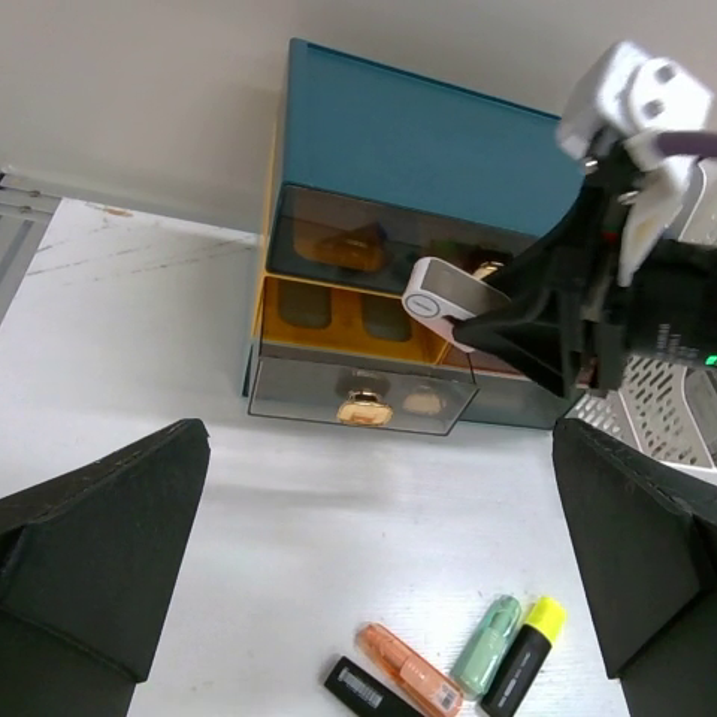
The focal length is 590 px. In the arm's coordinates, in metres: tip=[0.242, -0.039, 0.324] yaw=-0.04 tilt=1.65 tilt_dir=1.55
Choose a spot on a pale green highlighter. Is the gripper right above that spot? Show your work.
Pale green highlighter: pixel (475, 668)
Where the gripper would land: below the image
Gap right in the image: about 0.164 m
Gap up in the image: about 0.042 m
Image right, in the arm's axes = (cos(yaw), sin(yaw)) = (cos(-0.04), sin(-0.04)) = (0.999, -0.040)
Image up, in the arm's axes = (-sin(yaw), cos(yaw)) = (0.040, 0.999)
Move = gap right * image right + gap up * image up = 0.164 * (0.999, -0.040) + 0.042 * (0.040, 0.999) = (0.166, 0.035) m
Goal = tip + move = (0.242, -0.039) + (0.166, 0.035) = (0.408, -0.004) m
Distance to move = sqrt(0.166^2 + 0.035^2) = 0.170 m
Lined up (within 0.02 m)? 0.170 >= 0.02, so no
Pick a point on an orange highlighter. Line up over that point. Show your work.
Orange highlighter: pixel (435, 693)
Where the gripper would land: below the image
Gap right in the image: about 0.130 m
Gap up in the image: about 0.022 m
Image right, in the arm's axes = (cos(yaw), sin(yaw)) = (cos(-0.04), sin(-0.04)) = (0.999, -0.040)
Image up, in the arm's axes = (-sin(yaw), cos(yaw)) = (0.040, 0.999)
Move = gap right * image right + gap up * image up = 0.130 * (0.999, -0.040) + 0.022 * (0.040, 0.999) = (0.131, 0.017) m
Goal = tip + move = (0.242, -0.039) + (0.131, 0.017) = (0.373, -0.022) m
Distance to move = sqrt(0.131^2 + 0.017^2) = 0.132 m
Lined up before moving (within 0.02 m)? 0.132 >= 0.02, so no
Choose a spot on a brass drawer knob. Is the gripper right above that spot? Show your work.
Brass drawer knob: pixel (362, 410)
Where the gripper would land: below the image
Gap right in the image: about 0.042 m
Gap up in the image: about 0.168 m
Image right, in the arm's axes = (cos(yaw), sin(yaw)) = (cos(-0.04), sin(-0.04)) = (0.999, -0.040)
Image up, in the arm's axes = (-sin(yaw), cos(yaw)) = (0.040, 0.999)
Move = gap right * image right + gap up * image up = 0.042 * (0.999, -0.040) + 0.168 * (0.040, 0.999) = (0.049, 0.166) m
Goal = tip + move = (0.242, -0.039) + (0.049, 0.166) = (0.291, 0.127) m
Distance to move = sqrt(0.049^2 + 0.166^2) = 0.173 m
Lined up (within 0.02 m)? 0.173 >= 0.02, so no
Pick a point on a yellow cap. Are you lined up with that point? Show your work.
Yellow cap: pixel (548, 616)
Where the gripper would land: below the image
Gap right in the image: about 0.230 m
Gap up in the image: about 0.085 m
Image right, in the arm's axes = (cos(yaw), sin(yaw)) = (cos(-0.04), sin(-0.04)) = (0.999, -0.040)
Image up, in the arm's axes = (-sin(yaw), cos(yaw)) = (0.040, 0.999)
Move = gap right * image right + gap up * image up = 0.230 * (0.999, -0.040) + 0.085 * (0.040, 0.999) = (0.233, 0.076) m
Goal = tip + move = (0.242, -0.039) + (0.233, 0.076) = (0.475, 0.037) m
Distance to move = sqrt(0.233^2 + 0.076^2) = 0.245 m
Lined up (within 0.02 m)? 0.245 >= 0.02, so no
